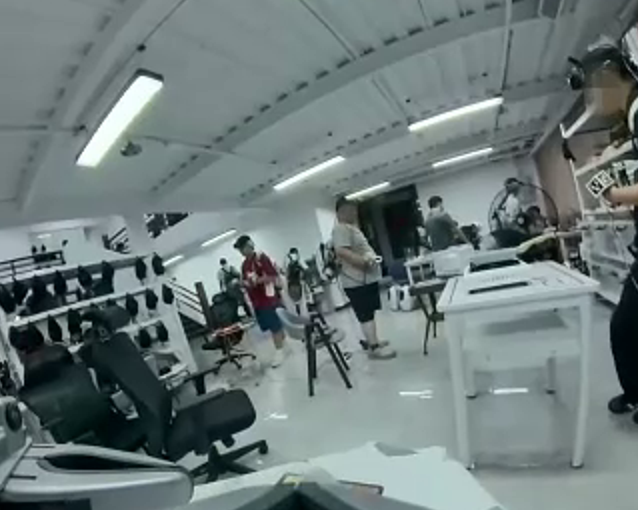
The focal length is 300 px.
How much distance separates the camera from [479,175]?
5296mm

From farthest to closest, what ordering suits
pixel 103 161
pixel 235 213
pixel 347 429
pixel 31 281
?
pixel 235 213
pixel 103 161
pixel 31 281
pixel 347 429

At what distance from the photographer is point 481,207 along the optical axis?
535.7cm

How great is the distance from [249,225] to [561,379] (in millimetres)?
4783

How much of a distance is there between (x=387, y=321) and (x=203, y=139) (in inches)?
138.26

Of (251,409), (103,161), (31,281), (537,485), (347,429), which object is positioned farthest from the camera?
(103,161)

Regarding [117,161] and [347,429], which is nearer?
[347,429]

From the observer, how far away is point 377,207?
5814 millimetres

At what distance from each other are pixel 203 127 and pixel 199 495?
3596mm

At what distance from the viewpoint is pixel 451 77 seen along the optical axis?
3.511 metres

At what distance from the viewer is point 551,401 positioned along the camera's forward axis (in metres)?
1.396

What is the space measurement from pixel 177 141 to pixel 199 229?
208.2 centimetres

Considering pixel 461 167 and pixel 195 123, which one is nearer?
pixel 195 123

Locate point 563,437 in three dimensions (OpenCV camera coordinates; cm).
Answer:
(122.9, 79.7, 107.8)

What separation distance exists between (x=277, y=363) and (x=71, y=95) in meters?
3.422

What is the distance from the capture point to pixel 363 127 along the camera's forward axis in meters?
4.606

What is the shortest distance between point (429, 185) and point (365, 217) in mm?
1329

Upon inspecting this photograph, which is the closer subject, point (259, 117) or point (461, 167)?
point (259, 117)

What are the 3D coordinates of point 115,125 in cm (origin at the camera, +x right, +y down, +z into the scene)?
(-148.6, -106.0, 202.7)

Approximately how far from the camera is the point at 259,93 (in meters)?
3.023

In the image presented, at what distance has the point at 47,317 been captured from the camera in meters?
2.283

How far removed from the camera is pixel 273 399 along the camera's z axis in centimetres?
249.5

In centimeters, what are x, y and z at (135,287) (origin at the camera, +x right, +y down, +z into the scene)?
(-227.4, 30.2, 338.1)
